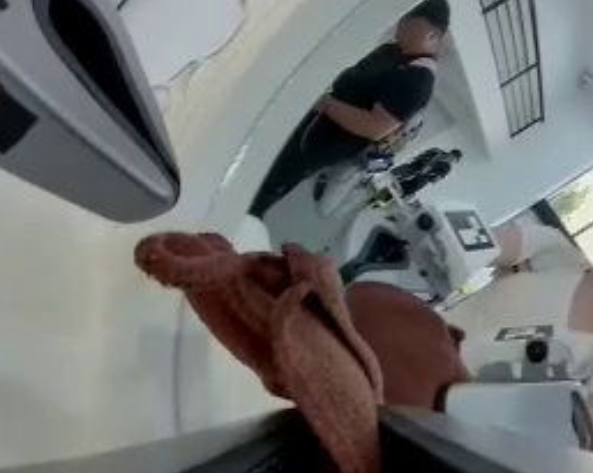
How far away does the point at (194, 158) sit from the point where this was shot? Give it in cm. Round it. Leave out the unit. 24
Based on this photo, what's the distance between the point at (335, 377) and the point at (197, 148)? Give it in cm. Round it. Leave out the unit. 19
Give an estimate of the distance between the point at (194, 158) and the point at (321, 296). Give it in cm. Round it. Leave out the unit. 17
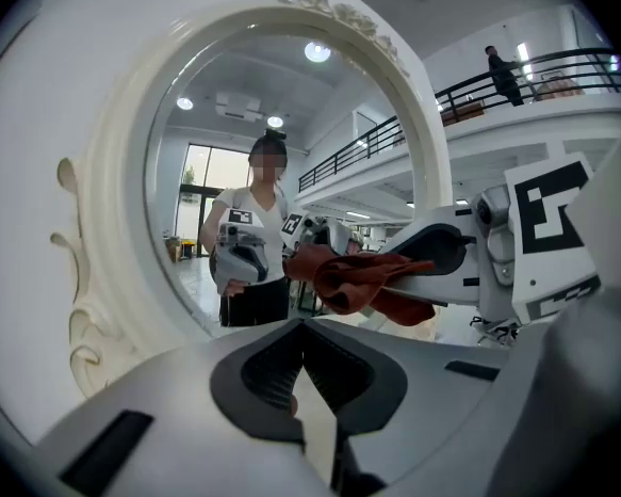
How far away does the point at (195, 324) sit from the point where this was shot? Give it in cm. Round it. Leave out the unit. 12
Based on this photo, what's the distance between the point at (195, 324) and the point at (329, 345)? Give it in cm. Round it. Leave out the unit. 13
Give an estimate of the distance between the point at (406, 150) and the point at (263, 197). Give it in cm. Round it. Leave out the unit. 245
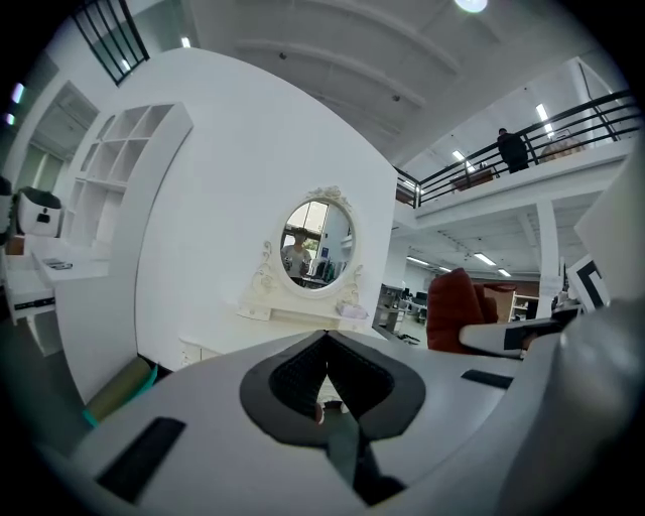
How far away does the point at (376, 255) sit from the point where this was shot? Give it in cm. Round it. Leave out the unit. 89
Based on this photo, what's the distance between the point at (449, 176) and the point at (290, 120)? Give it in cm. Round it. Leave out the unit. 306
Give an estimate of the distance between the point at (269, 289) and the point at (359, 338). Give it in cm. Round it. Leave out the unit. 69
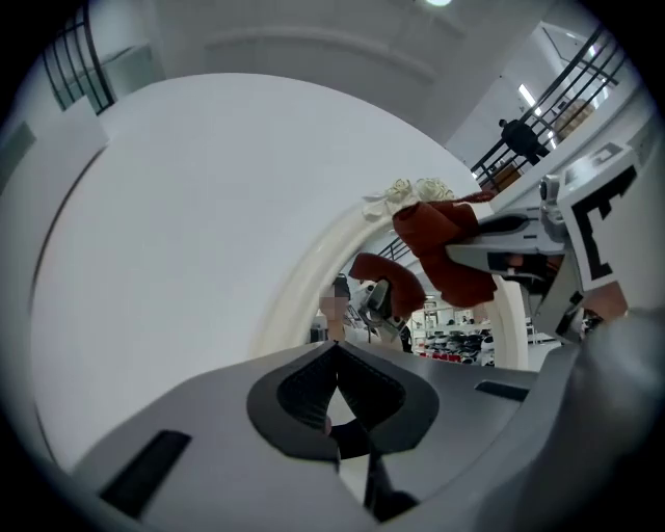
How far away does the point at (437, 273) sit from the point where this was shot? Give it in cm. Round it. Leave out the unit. 16
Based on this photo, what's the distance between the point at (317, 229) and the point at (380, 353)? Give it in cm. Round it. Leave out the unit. 14
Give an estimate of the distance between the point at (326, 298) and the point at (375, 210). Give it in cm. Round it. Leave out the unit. 13
